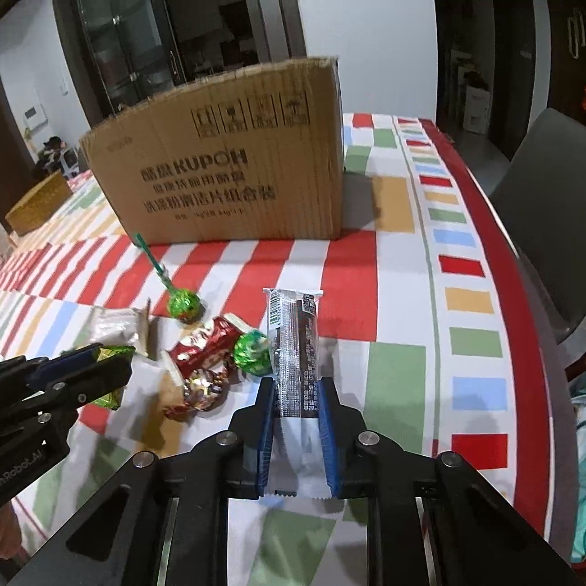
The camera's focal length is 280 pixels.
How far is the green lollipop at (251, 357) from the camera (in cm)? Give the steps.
Physical span: about 2.6 cm
Endpoints: (248, 332), (254, 375)
Apparent span = sqrt((254 - 248)^2 + (375 - 332)^2) = 43 px
Depth = focal length * physical span / apparent span = 280 * 2.6 / 43 = 16.9 cm
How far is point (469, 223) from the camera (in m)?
0.229
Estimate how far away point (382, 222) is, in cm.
24.2
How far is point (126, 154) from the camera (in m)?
0.176
